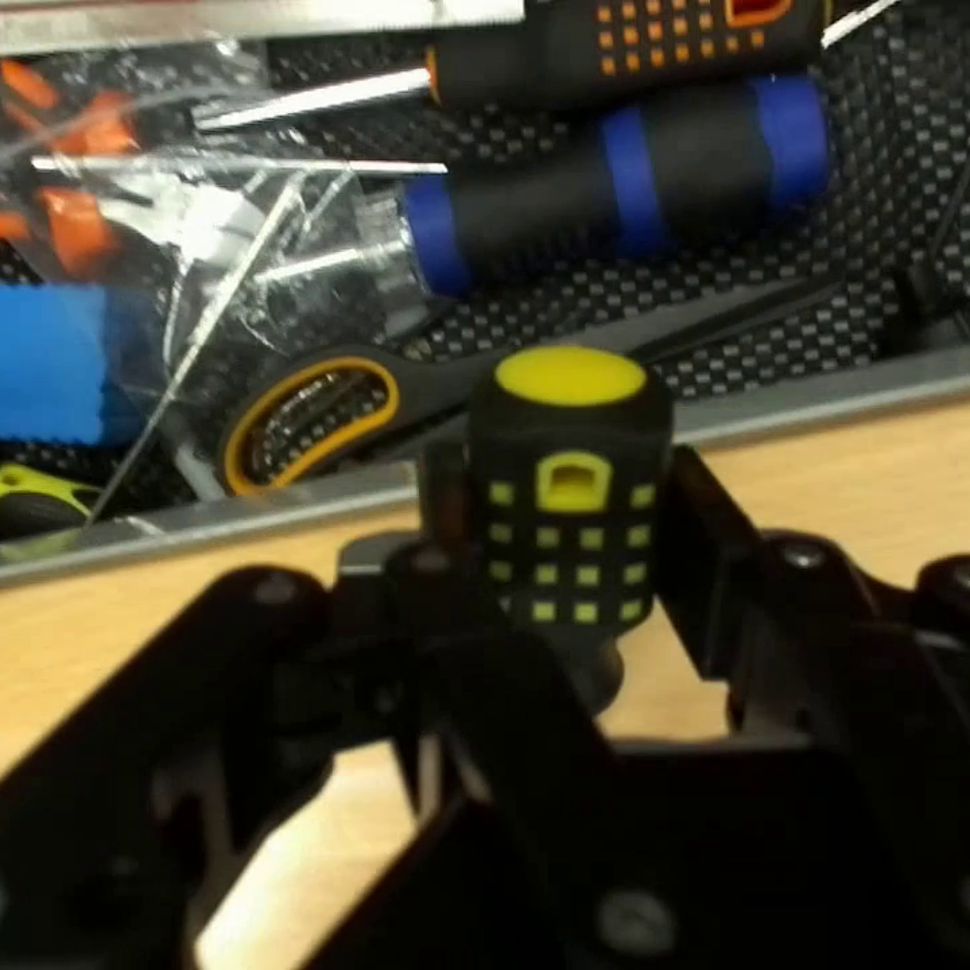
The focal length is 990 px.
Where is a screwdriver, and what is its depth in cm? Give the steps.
Pixel: (703, 159)
Endpoints: (369, 268), (825, 118)
Span in the image = sqrt((825 - 369)**2 + (268 - 118)**2) = 480 px
Actual span ~ 13.7 cm
Depth = focal length * actual span / span in the image = 990 * 13.7 / 480 = 28.3 cm
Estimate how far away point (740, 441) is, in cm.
21.1
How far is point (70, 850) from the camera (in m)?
0.08
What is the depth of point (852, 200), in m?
0.30
